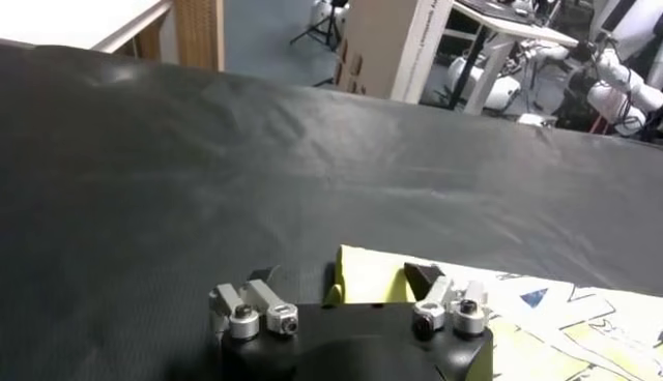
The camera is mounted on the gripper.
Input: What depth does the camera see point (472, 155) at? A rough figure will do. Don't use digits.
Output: Forty-one centimetres
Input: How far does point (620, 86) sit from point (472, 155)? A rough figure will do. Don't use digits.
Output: One hundred fifty-six centimetres
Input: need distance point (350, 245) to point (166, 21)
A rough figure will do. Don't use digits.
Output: Ninety centimetres
